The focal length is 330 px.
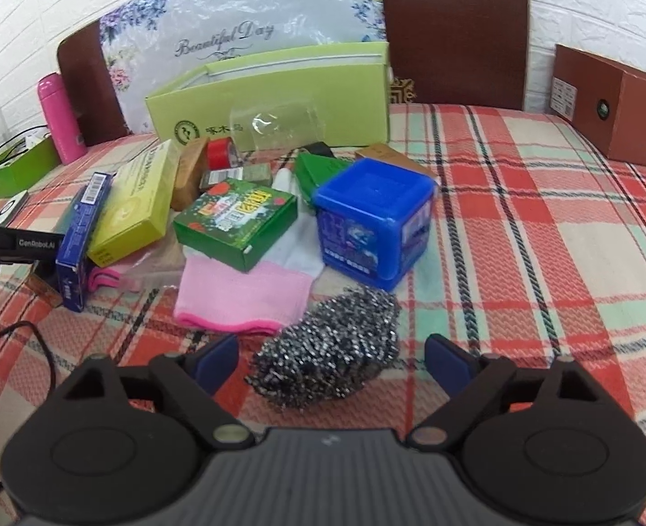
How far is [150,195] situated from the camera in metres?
0.219

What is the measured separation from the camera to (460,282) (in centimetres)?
19.7

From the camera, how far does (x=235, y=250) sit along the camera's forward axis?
18.7 centimetres

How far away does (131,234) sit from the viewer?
206 mm

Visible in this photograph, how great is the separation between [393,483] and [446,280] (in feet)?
0.556

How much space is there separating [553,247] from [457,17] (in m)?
0.344

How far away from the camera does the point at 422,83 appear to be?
417 millimetres

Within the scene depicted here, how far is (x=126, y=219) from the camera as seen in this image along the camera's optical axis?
0.688ft

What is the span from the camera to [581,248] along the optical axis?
199 mm

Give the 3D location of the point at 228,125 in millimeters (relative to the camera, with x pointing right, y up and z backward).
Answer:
(-104, 150, -339)

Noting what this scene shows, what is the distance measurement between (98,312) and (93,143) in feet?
1.888

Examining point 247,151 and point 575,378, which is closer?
point 575,378

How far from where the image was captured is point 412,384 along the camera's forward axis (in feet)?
0.499

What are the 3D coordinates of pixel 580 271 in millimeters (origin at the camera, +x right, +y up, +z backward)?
(178, -7, -185)

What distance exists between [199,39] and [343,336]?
0.506m

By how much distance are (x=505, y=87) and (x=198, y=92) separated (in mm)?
410

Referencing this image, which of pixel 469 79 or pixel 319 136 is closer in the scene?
pixel 319 136

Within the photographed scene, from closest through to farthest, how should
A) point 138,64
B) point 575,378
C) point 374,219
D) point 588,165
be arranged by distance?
point 575,378, point 374,219, point 588,165, point 138,64

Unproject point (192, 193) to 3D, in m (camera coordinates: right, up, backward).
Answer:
(-0.108, 0.057, -0.261)

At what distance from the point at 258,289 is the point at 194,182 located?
0.432 feet

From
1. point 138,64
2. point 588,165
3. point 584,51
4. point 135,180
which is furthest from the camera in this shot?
point 138,64

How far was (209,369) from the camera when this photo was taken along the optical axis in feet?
0.346

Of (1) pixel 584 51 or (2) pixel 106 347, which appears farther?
(1) pixel 584 51
